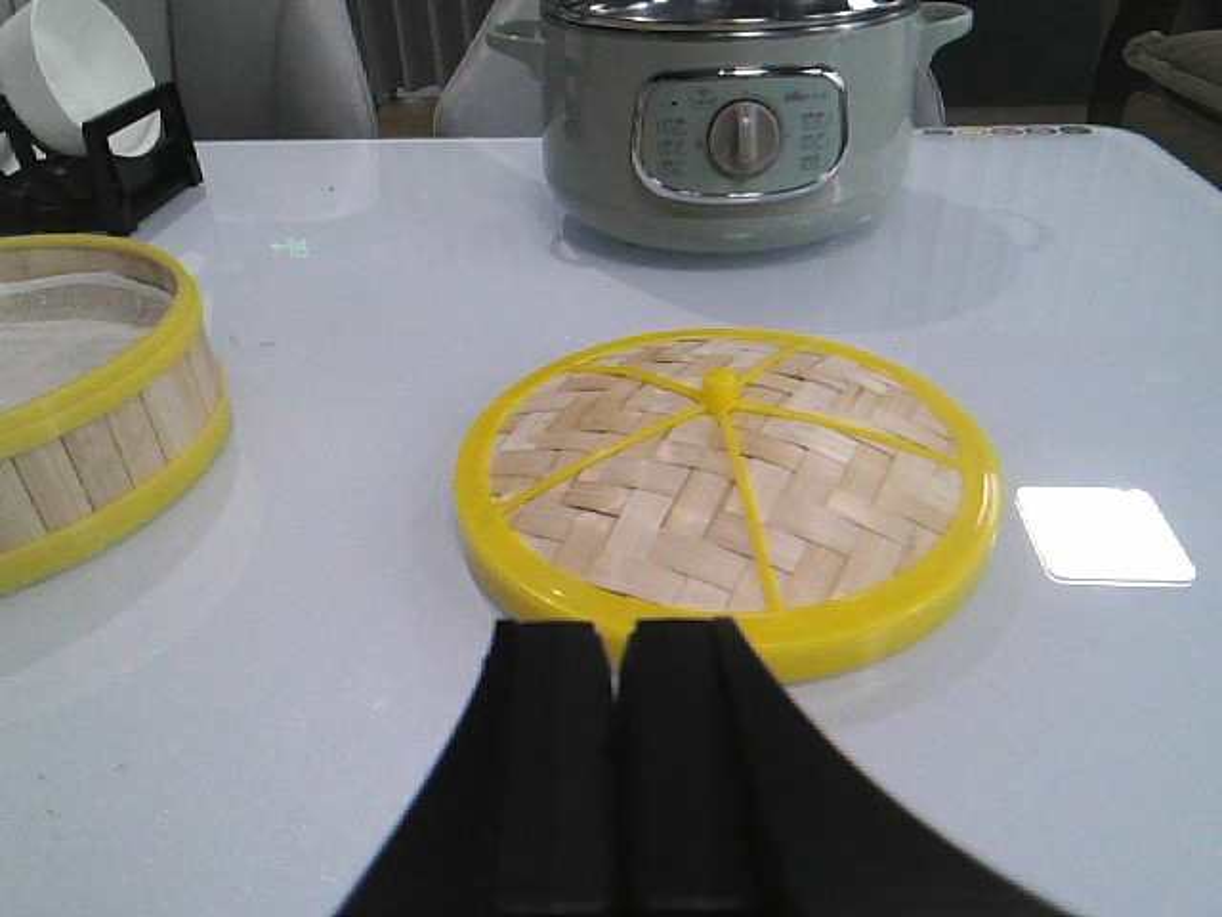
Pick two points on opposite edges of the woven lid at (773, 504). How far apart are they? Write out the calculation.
Real size ≈ 21.0 cm
Endpoints: (458, 459), (993, 536)
Size in the image = √((993 - 458)² + (536 - 459)²) = 541 px
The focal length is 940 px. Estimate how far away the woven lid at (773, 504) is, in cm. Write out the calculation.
Distance from the camera = focal length · real size / size in the image = 940 · 21.0 / 541 = 36.5 cm
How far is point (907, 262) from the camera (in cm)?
59.2
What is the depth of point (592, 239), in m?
0.646
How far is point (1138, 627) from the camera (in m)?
0.326
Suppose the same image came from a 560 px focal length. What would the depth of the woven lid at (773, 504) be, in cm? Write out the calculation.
Distance from the camera = focal length · real size / size in the image = 560 · 21.0 / 541 = 21.7 cm
